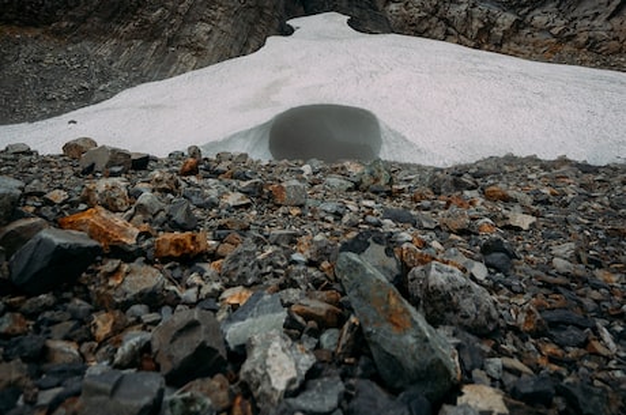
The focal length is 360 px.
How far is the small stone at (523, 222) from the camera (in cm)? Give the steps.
Opposite edges: (508, 215), (535, 222)
True span ≈ 27.3 cm
Apparent span = √((535 - 508)² + (222 - 215)²) = 28 px
Distance = focal length × true span / apparent span = 360 × 27.3 / 28 = 351.0 cm
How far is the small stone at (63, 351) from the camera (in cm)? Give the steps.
Opposite edges: (46, 357), (81, 357)
True span ≈ 16.2 cm
Apparent span = 81 - 46 = 35 px
Distance = focal length × true span / apparent span = 360 × 16.2 / 35 = 166.6 cm
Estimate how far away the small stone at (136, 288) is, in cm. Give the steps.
Opposite edges: (113, 292), (164, 292)
True span ≈ 29.1 cm
Apparent span = 164 - 113 = 51 px
Distance = focal length × true span / apparent span = 360 × 29.1 / 51 = 205.4 cm
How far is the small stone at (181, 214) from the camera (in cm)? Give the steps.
Opposite edges: (181, 198), (181, 230)
True span ≈ 26.1 cm
Apparent span = 230 - 198 = 32 px
Distance = focal length × true span / apparent span = 360 × 26.1 / 32 = 293.6 cm
